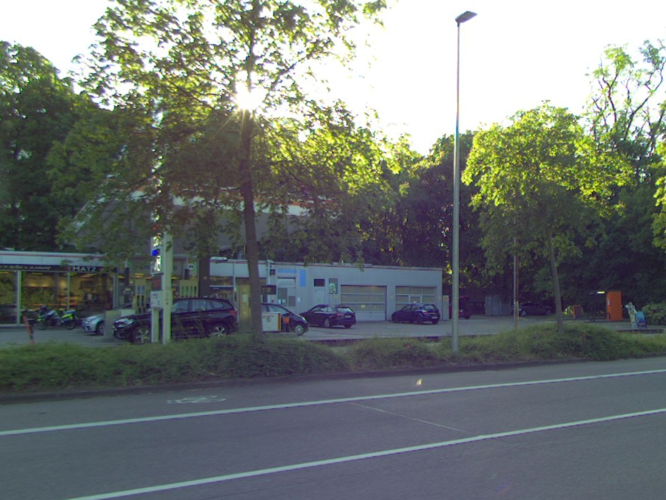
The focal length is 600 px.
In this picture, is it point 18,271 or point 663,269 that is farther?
point 663,269

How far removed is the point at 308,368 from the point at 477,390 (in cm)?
412

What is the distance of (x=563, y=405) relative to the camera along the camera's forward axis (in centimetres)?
794

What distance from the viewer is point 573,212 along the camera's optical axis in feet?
52.7

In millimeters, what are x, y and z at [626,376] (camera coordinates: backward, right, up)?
(-10936, 5521, -2285)

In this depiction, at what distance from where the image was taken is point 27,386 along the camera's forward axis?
1030 cm

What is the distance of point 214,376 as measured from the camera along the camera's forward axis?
38.2 ft

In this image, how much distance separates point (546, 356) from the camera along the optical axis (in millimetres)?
15750

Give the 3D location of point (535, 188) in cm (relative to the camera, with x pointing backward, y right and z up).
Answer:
(-1625, 554, 161)

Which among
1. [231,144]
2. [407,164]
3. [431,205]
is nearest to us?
[231,144]

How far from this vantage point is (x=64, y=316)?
33902mm

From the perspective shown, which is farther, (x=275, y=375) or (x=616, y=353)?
(x=616, y=353)

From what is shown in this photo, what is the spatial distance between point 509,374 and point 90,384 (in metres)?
7.85

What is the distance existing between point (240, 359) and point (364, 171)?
4.45 metres

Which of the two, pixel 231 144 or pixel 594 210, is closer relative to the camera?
pixel 231 144

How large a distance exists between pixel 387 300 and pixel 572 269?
60.7 ft

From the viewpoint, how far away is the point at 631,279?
45.9 m

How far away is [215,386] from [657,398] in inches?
285

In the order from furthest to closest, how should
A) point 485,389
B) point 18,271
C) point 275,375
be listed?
point 18,271 > point 275,375 > point 485,389

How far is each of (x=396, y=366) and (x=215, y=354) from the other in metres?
4.00

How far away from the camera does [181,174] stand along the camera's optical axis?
1131cm

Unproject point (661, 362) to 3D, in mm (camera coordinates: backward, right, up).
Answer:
(-13608, 7701, -2518)

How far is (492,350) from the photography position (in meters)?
15.5
